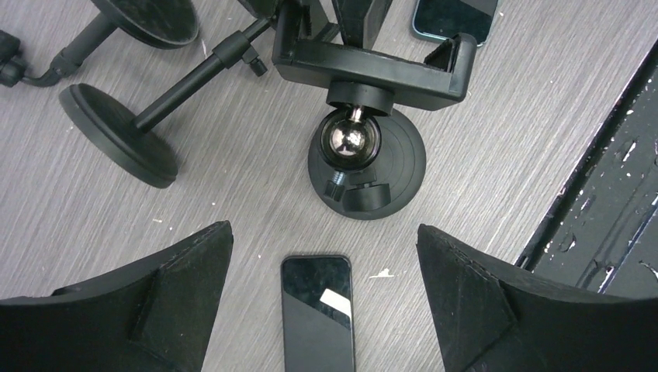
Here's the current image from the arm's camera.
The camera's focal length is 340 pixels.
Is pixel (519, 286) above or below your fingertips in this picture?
below

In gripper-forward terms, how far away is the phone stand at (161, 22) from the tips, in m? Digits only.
0.223

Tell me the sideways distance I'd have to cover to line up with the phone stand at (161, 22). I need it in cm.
left: 14.7

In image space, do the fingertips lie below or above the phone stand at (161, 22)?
below

